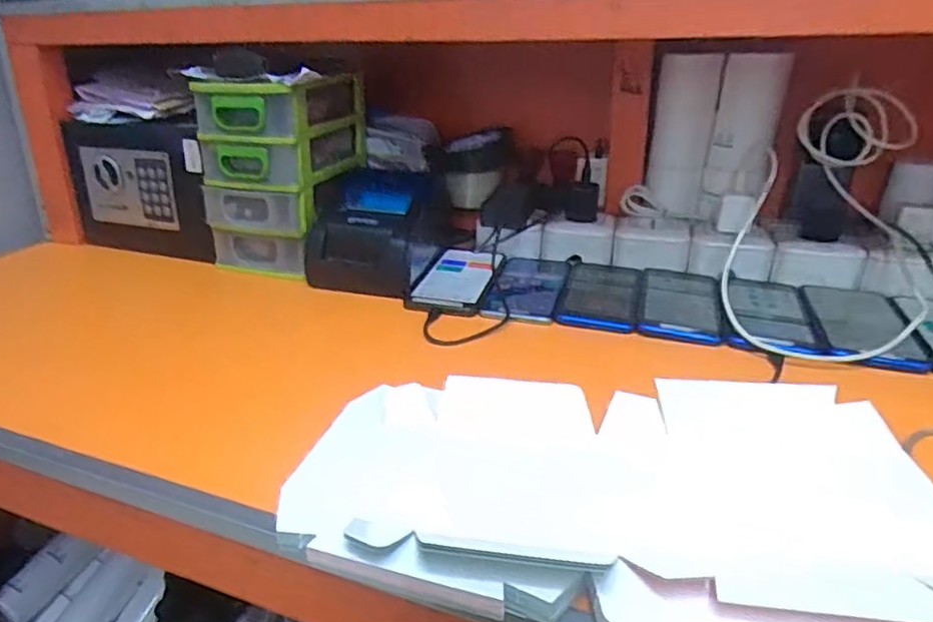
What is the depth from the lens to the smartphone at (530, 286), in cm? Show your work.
Opposite edges: (480, 313), (569, 266)
True size across the view: about 11.1 cm
Size in the image = sqrt((569 - 480)^2 + (313 - 266)^2) = 101 px
Focal length: about 650 px
Depth = focal length * true size / size in the image = 650 * 11.1 / 101 = 71.4 cm
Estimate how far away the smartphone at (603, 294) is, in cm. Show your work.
Opposite edges: (561, 292), (638, 302)
True size across the view: about 8.3 cm
Size in the image = sqrt((638 - 561)^2 + (302 - 292)^2) = 78 px
Depth = focal length * true size / size in the image = 650 * 8.3 / 78 = 69.2 cm
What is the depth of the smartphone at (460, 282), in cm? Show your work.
Opposite edges: (404, 303), (504, 256)
True size across the view: about 12.6 cm
Size in the image = sqrt((504 - 404)^2 + (303 - 256)^2) = 110 px
Depth = focal length * true size / size in the image = 650 * 12.6 / 110 = 74.5 cm
